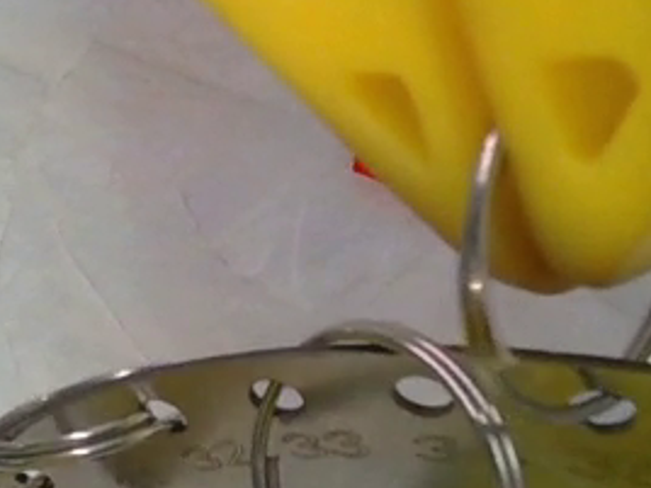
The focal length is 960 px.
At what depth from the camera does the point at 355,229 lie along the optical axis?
38.6cm

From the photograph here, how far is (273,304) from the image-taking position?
347mm

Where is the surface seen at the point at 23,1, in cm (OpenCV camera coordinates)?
(-16.7, -13.4, 50.9)

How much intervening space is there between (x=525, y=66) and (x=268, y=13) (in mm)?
17

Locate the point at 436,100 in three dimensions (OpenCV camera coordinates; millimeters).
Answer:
(6, -7, 50)

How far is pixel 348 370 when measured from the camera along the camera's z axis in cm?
7.8

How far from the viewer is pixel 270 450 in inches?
3.25

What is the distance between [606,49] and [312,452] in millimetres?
50

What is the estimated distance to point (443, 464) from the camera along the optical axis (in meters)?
0.081

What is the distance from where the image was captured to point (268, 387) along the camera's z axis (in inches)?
3.12

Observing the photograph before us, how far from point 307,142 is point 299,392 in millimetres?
355

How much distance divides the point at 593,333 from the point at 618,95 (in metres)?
0.324

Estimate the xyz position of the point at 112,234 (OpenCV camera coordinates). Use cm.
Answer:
(-8.3, -0.4, 36.8)

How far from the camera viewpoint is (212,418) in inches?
3.22

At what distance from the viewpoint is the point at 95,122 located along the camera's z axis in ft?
1.395

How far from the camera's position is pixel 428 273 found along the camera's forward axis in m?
0.370
